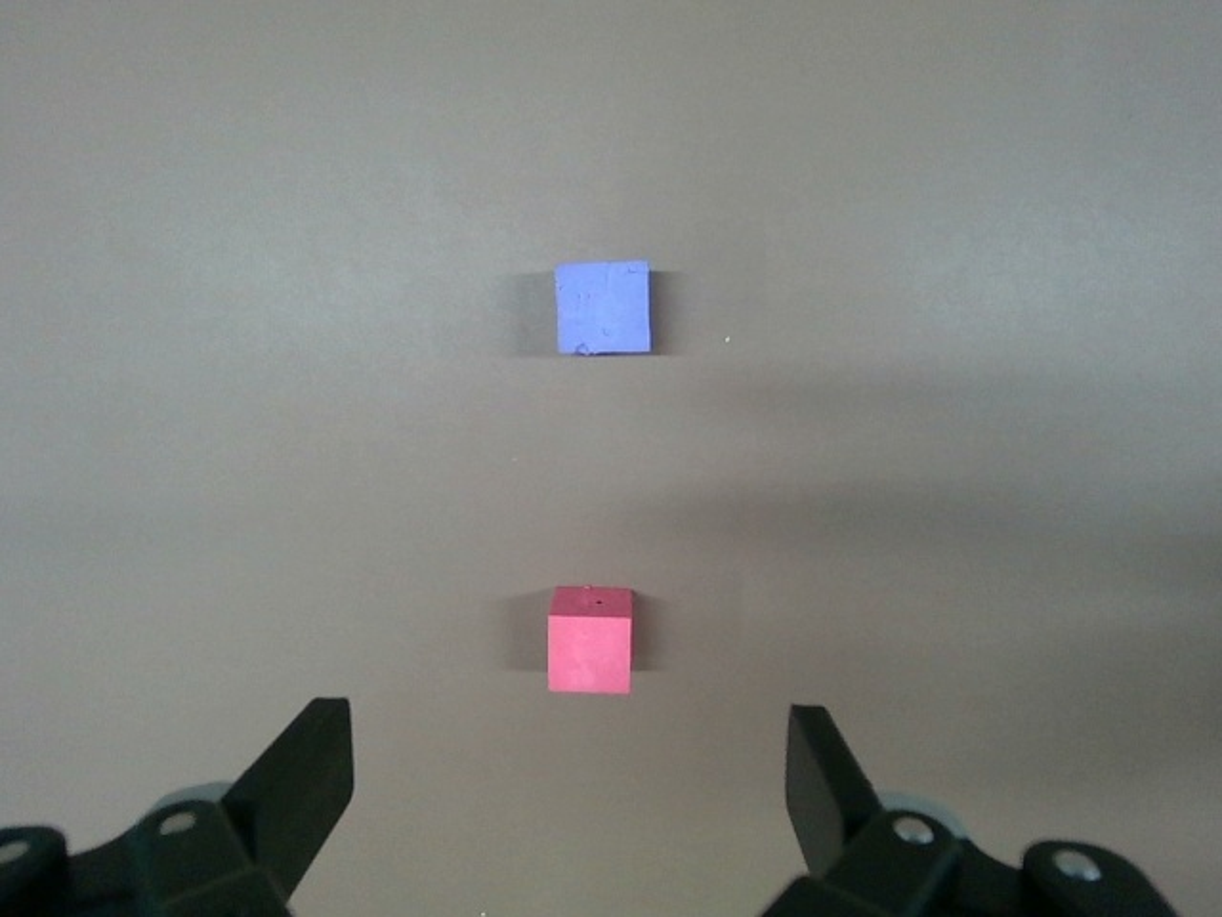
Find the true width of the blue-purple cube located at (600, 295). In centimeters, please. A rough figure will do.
about 6 centimeters
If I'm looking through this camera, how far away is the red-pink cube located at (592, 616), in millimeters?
about 534 millimeters
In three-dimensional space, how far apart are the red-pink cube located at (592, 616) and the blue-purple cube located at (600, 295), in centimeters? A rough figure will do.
about 23 centimeters
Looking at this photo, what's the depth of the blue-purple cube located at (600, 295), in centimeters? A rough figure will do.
about 49 centimeters
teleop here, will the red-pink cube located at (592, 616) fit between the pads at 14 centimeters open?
yep
